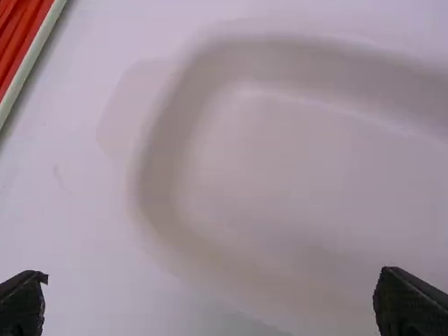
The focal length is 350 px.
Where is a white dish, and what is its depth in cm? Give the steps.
Position in the image: (308, 163)
Endpoints: (282, 328), (358, 46)
Size in the image = √((358 − 282)² + (328 − 46)²) = 292 px
Actual size ≈ 15.1 cm
Distance from the camera = focal length × actual size ÷ size in the image = 350 × 15.1 ÷ 292 = 18.1 cm
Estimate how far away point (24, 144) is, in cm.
24.4
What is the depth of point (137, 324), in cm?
19.5
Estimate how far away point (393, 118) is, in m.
0.197
